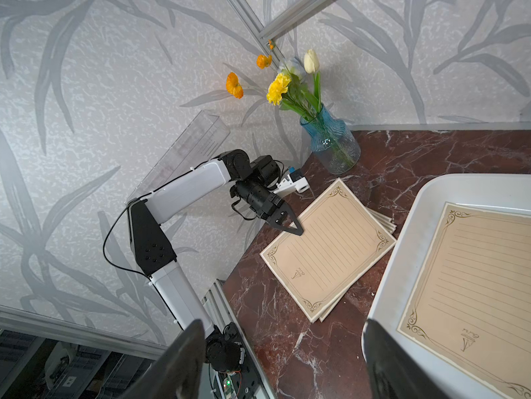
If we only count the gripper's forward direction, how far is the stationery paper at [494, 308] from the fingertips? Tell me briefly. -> Approx. 17.4 centimeters.
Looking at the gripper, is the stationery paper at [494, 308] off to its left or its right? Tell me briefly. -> Right.
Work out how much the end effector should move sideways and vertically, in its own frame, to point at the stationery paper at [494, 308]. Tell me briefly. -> It's 31.7 centimeters to the right and 19.7 centimeters down.
